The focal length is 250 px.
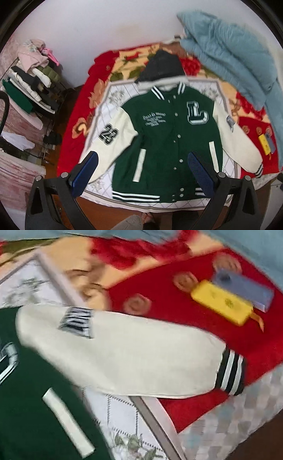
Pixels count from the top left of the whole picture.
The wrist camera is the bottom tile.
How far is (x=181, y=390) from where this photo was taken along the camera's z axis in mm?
487

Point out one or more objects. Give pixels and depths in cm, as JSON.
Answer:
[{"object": "phone", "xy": [249, 289], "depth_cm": 58.5}]

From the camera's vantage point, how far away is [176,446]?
1.459ft

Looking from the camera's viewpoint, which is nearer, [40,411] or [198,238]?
[40,411]

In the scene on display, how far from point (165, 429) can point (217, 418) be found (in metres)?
0.109

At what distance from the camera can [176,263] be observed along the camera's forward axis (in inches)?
25.57

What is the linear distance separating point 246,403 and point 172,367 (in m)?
0.173

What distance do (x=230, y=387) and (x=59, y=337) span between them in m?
0.392

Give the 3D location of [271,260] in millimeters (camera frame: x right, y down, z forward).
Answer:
(356, -259, 592)

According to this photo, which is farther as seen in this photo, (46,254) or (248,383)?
(46,254)

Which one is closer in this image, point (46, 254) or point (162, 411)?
point (162, 411)

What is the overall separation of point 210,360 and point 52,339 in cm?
35.9

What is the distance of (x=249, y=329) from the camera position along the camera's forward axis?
0.536 m

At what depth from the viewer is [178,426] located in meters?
0.458

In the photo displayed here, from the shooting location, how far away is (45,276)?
664 millimetres

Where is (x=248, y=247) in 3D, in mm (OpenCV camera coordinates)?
(305, -300, 631)

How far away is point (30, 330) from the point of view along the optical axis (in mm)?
568

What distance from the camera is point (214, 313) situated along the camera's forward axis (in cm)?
56.9
